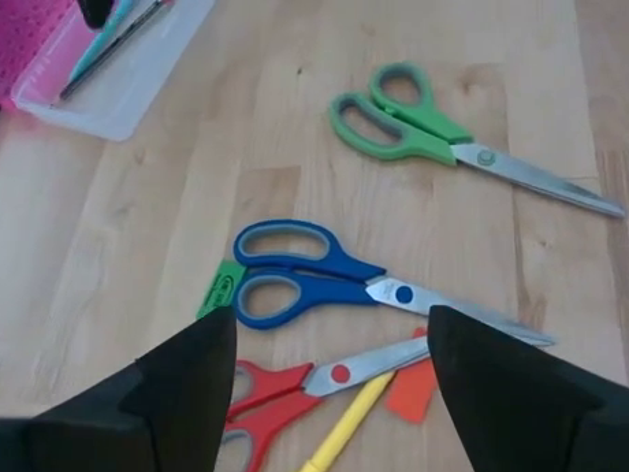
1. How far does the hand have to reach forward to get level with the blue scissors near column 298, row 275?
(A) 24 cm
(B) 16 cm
(B)
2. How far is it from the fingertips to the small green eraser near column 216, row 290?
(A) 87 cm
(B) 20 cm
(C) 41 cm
(B)
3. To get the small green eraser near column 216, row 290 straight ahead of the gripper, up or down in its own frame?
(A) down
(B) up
(A)
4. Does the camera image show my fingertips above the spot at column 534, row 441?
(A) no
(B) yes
(B)
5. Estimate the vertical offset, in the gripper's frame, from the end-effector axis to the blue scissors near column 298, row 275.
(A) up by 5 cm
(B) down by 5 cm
(B)
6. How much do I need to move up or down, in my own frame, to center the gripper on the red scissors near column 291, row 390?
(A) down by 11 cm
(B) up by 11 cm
(A)
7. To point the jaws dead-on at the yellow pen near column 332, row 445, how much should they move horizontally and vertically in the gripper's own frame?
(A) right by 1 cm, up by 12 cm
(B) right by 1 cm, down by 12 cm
(B)
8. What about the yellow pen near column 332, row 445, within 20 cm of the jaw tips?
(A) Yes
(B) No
(A)
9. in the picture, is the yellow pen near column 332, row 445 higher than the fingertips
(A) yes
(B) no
(B)
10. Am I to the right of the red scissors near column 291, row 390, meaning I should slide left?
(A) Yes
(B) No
(A)
